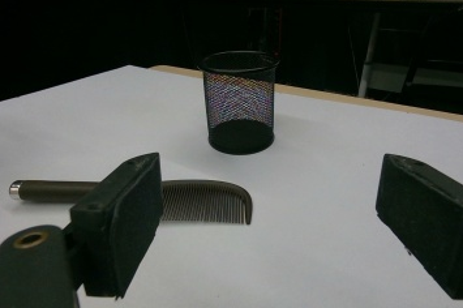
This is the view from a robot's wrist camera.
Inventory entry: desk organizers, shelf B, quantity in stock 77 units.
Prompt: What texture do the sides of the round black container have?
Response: An open wire mesh

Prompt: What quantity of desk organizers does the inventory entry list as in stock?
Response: 77 units

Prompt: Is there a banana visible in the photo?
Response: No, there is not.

Prompt: If you measured the cup located at (240, 111) with a tape, what would you get along its longest side (cm)? Answer in JSON.
Response: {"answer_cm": 12.7}

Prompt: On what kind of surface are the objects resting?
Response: The objects are resting on a flat, white tabletop surface.

Prompt: What's the depth to the cup located at (240, 111) (cm)? Answer in JSON.
Response: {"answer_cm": 30.0}

